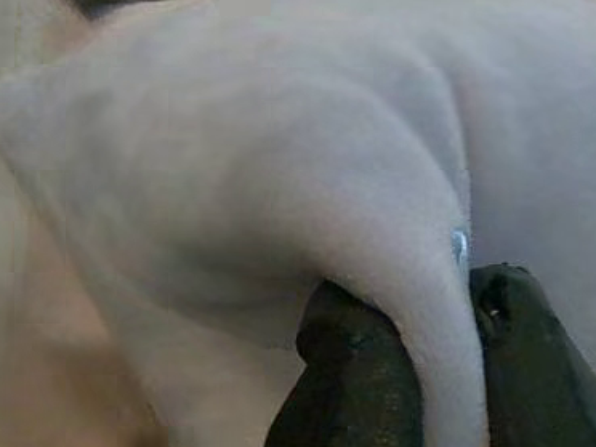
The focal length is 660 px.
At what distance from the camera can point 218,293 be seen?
11.3 cm

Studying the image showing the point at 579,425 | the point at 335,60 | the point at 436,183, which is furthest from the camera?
the point at 335,60

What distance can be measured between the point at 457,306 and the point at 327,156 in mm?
27

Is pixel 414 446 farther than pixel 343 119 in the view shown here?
No

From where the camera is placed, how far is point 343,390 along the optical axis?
0.064 meters

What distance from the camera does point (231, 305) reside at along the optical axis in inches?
4.47

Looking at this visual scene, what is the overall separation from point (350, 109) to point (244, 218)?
0.84 inches

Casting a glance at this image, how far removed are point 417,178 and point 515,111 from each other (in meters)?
0.045

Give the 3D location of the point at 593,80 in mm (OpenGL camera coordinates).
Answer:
(59, 29, -126)

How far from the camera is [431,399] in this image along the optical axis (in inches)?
2.58

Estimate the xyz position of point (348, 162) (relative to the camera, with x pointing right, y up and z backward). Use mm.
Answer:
(7, 8, -84)

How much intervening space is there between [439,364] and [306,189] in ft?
0.091

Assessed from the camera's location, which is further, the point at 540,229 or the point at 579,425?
the point at 540,229

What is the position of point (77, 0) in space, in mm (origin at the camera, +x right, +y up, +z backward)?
(-301, 308, -962)

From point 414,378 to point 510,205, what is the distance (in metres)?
0.055

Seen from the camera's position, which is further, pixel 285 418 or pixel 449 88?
pixel 449 88

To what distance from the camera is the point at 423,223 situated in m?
0.076

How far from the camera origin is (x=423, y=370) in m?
0.067

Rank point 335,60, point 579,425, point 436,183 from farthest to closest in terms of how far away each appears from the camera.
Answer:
point 335,60, point 436,183, point 579,425

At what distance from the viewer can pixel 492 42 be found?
12.7 centimetres

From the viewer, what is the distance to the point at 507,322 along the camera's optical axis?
7.0 cm

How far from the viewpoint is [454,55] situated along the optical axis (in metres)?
0.120
